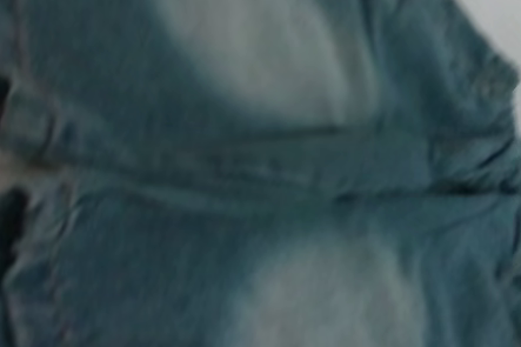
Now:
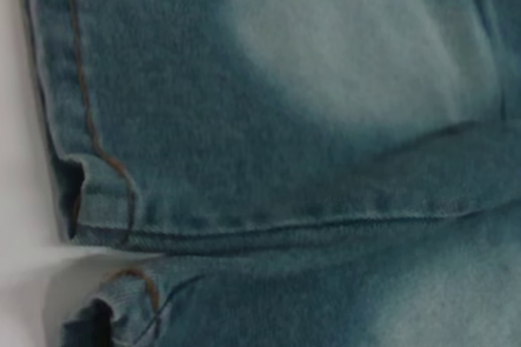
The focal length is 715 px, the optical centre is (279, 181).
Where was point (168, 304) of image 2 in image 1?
[78, 207]
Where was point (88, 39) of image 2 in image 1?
out of view
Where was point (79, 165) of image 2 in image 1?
[6, 78]
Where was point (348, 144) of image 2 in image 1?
[246, 121]
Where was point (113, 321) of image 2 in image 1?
[28, 209]
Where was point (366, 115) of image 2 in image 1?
[264, 101]
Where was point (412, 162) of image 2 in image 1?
[300, 140]
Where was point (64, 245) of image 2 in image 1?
out of view
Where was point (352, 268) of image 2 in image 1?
[237, 226]
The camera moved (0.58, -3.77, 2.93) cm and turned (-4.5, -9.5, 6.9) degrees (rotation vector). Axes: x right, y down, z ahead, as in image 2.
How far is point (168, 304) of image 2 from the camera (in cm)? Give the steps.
Match in image 1: (78, 207)
Lens distortion: small
With the camera's turn undone = (78, 207) rotated by (4.5, 9.5, -6.9) degrees = (202, 167)
Parallax in y = 167 - 304 = -137 px
Pixels from centre = 167 - 181 = -14 px
Depth = (focal length * move down - pixels from centre * move ahead) / parallax = (715 * (-3.77) - (-14) * 2.93) / (-137) = (-2695.55 - (-41.02)) / (-137) = -2654.53 / (-137) = 19.4 cm
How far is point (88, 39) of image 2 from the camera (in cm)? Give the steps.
Match in image 1: out of view, so can't triangulate
Estimated depth: about 22.2 cm
